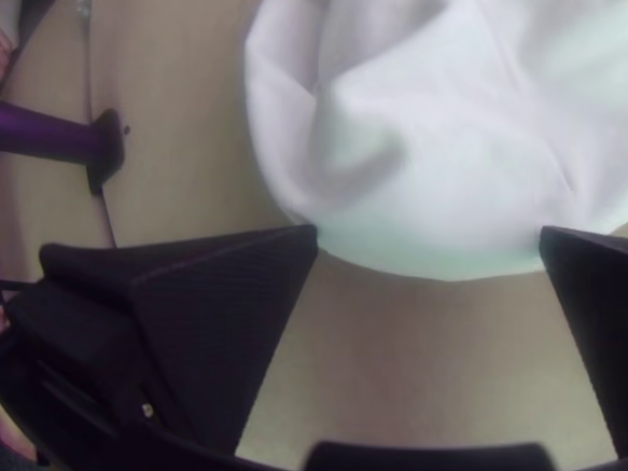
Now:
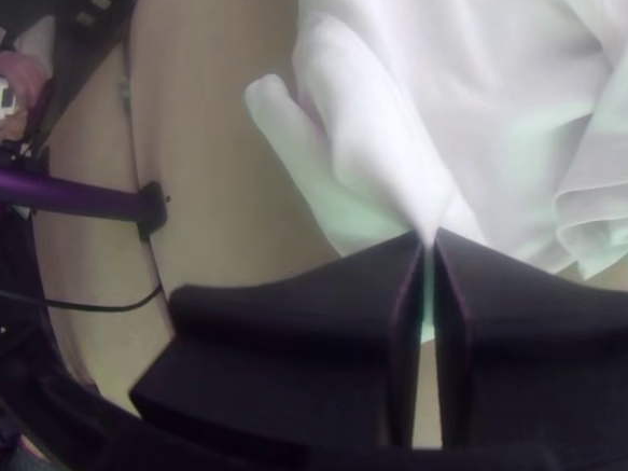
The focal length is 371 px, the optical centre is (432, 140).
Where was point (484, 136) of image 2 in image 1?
[601, 12]
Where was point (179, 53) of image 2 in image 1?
out of view
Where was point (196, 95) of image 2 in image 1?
out of view
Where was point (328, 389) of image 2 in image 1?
on the gripper
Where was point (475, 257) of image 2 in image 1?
moved
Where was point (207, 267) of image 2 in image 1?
[176, 222]
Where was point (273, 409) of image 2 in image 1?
on the gripper
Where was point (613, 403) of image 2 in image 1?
on the gripper
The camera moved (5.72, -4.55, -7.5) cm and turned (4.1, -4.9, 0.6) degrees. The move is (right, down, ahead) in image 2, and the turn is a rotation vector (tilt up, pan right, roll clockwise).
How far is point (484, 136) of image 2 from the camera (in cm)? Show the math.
Match in image 1: (601, 12)
Lens distortion: too large to triangulate
Depth ~ 21.9 cm
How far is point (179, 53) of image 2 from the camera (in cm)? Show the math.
Match in image 1: out of view, so can't triangulate
Depth ~ 31.8 cm
